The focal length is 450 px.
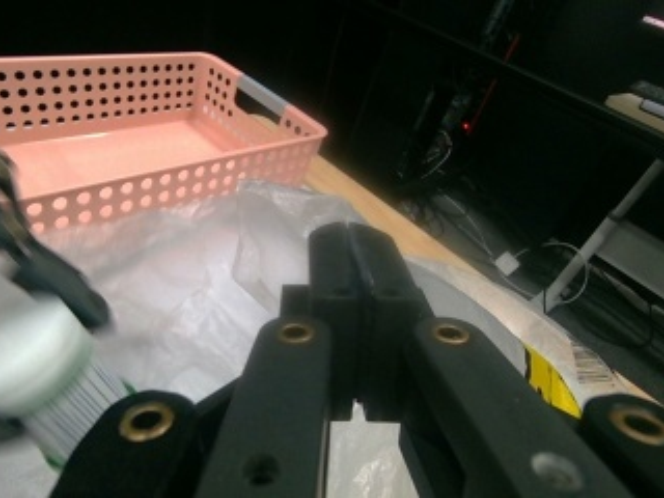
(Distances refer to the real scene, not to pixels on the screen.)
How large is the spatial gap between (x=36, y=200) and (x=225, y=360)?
0.504 feet

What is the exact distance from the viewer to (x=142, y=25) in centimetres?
121.2

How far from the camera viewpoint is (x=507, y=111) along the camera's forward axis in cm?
183.0

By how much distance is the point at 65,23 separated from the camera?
1.079 m

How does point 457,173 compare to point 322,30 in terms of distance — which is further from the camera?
point 457,173

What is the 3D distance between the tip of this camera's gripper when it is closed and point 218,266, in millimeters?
274

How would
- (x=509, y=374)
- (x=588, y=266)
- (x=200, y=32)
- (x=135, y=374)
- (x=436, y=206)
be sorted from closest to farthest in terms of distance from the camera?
(x=509, y=374)
(x=135, y=374)
(x=200, y=32)
(x=588, y=266)
(x=436, y=206)

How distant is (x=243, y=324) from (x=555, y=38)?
1.809 metres

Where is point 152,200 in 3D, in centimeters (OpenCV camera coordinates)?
(-13.3, -3.6, 32.7)

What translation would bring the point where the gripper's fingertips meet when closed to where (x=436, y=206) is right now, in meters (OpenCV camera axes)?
(0.445, -0.189, 1.854)

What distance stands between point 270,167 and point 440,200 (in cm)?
170.6

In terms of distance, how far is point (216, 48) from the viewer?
1.397 m

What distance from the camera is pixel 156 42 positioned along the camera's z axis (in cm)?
126.3

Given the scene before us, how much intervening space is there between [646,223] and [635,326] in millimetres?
486

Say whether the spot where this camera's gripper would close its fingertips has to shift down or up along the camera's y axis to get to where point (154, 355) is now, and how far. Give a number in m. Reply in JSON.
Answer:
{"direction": "down", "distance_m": 0.064}

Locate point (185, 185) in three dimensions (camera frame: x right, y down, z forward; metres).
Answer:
(-0.113, -0.049, 0.342)

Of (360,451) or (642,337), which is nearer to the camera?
(360,451)

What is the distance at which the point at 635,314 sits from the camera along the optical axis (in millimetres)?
1744

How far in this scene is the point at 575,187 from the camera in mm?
1568

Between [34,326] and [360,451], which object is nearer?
[34,326]

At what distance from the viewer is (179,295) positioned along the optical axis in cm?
33.6

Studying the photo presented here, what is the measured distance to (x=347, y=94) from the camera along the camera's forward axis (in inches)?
55.84

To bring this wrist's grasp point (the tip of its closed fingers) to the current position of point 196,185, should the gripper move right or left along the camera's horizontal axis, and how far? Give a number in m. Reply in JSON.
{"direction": "left", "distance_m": 0.111}

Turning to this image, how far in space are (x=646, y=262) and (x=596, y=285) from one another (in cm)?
40.5

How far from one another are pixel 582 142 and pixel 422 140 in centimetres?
55.1

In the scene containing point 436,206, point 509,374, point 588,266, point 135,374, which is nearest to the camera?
point 509,374

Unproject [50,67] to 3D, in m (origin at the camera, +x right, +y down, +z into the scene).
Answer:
(-0.261, -0.168, 0.403)
